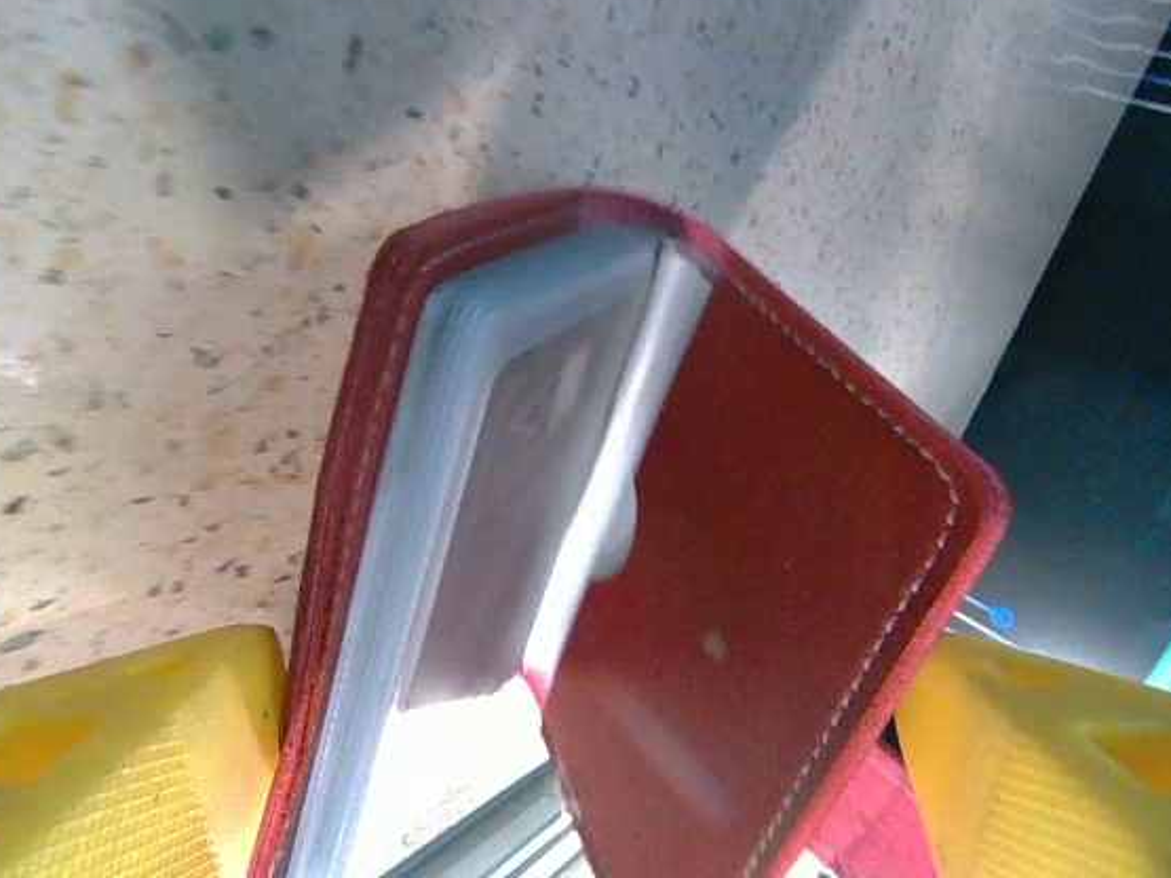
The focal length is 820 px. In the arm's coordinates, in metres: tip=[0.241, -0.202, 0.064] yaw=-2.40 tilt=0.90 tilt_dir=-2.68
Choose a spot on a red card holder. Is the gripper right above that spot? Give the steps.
Red card holder: at (790, 583)
Where the gripper would land: (300, 450)
Gap right in the picture ≈ 0.024 m
Gap up in the picture ≈ 0.002 m
Picture right, in the arm's axes = (cos(yaw), sin(yaw)) = (cos(-2.40), sin(-2.40)) = (-0.737, -0.675)
Picture up, in the arm's axes = (-sin(yaw), cos(yaw)) = (0.675, -0.737)
Move = gap right · picture right + gap up · picture up = 0.024 · (-0.737, -0.675) + 0.002 · (0.675, -0.737) = (-0.016, -0.018) m
Target = tip + move = (0.241, -0.202) + (-0.016, -0.018) = (0.225, -0.220) m
Length of the move = √((-0.016)² + (-0.018)²) = 0.024 m
Lined up (within 0.02 m)? 0.024 ≥ 0.02, so no
